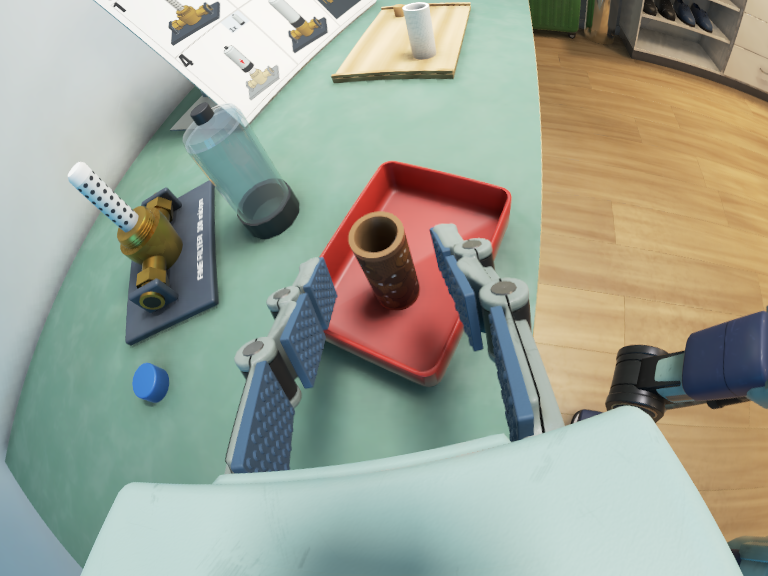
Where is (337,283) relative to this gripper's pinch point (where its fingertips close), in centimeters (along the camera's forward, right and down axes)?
(10.9, -3.5, 0.0)

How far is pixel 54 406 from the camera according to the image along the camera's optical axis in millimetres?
296

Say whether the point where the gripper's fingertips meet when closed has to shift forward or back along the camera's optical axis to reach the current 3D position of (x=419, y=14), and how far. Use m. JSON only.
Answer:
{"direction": "forward", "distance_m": 0.177}

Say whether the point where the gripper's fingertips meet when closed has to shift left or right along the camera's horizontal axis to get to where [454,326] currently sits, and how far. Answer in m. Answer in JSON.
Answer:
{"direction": "right", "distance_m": 0.043}

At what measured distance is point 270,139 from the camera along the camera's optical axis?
15.73 inches

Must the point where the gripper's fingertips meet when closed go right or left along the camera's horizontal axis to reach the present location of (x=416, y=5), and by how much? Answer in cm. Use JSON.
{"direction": "right", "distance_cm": 4.1}

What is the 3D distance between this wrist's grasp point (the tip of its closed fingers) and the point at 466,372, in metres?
0.10

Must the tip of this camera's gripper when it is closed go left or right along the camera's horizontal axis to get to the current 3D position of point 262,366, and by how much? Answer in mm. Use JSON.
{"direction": "left", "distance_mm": 38}

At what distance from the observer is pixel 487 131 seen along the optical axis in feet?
1.08

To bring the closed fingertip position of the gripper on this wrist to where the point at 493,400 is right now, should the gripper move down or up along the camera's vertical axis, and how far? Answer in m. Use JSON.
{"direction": "down", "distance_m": 0.076}

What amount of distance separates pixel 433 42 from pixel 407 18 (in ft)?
0.16

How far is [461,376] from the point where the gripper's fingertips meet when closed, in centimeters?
10.2

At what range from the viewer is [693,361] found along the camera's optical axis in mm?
315

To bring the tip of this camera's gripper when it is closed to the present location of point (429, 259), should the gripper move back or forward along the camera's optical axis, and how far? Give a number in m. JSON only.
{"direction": "forward", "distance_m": 0.102}

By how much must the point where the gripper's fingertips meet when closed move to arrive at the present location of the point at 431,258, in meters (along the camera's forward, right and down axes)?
(0.102, 0.037, -0.019)

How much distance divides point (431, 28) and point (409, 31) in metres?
0.03

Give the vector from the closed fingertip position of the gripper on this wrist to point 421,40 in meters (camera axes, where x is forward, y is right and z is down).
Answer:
(0.209, 0.047, -0.303)

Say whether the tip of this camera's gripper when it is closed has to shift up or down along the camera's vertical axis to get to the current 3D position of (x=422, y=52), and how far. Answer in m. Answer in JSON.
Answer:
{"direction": "up", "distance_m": 0.295}

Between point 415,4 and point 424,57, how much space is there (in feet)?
0.24

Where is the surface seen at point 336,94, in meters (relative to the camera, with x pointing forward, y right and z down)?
(0.416, -0.060, -0.245)
